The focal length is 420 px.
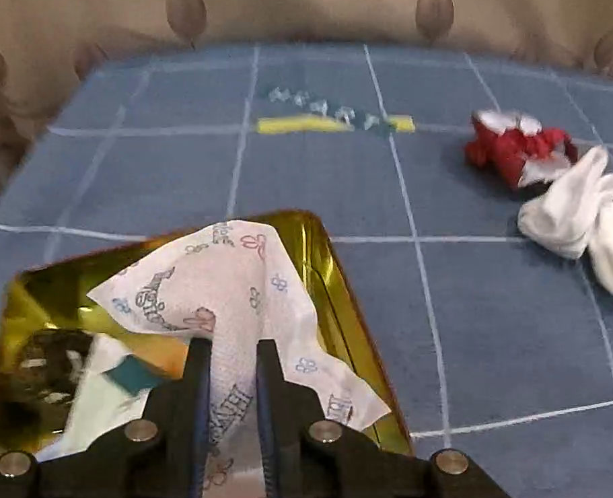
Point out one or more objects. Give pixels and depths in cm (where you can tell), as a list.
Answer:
- gold tin [362,313]
- printed tissue packet [237,307]: 12.8 cm

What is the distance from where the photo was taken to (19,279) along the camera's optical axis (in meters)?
0.18

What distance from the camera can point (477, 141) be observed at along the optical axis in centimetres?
30.2

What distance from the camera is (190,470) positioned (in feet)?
0.22

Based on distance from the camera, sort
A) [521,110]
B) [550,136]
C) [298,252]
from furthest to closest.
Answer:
[521,110], [550,136], [298,252]

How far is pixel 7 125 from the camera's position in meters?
0.51

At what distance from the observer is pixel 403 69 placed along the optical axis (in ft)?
1.34

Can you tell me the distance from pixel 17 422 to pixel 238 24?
1.448ft

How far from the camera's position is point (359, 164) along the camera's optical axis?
31.2 centimetres

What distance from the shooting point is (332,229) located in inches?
10.67

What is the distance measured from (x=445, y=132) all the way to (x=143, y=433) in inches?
13.39

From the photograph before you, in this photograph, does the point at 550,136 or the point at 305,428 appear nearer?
the point at 305,428

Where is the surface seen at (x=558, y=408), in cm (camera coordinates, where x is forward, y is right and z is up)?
(18.9, 14.6, -8.8)

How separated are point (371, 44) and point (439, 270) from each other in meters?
0.31

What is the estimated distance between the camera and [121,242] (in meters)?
0.26

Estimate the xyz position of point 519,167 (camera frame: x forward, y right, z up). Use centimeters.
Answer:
(26.6, 15.6, 5.6)

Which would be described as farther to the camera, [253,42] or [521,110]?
[253,42]

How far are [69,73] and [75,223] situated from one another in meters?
0.31
